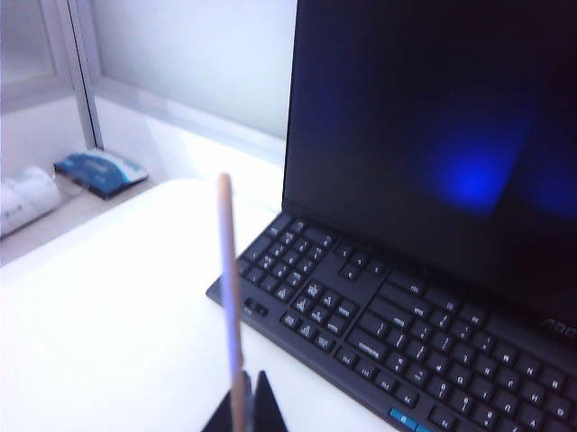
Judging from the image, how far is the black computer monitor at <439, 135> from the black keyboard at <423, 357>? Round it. 0.19 m.
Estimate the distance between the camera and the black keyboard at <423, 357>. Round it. 0.36 m.
